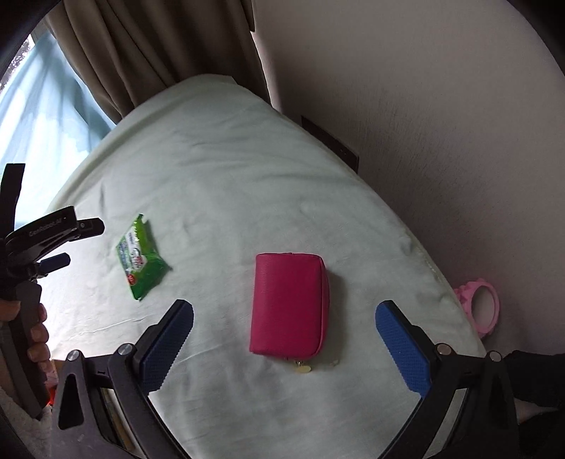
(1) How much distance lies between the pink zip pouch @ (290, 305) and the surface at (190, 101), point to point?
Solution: I'd say 18.0 inches.
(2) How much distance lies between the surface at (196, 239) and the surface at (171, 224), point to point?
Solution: I'd say 2.0 inches.
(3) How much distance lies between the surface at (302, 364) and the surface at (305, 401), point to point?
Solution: I'd say 1.6 inches.
